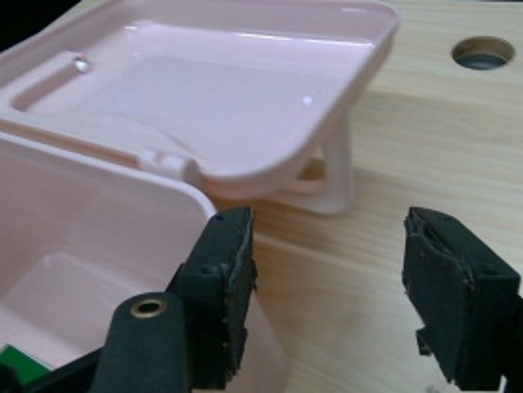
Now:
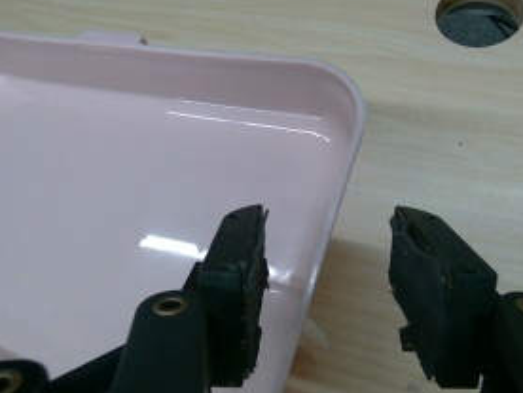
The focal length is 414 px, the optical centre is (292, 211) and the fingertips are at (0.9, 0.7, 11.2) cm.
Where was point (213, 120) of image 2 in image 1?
[291, 42]
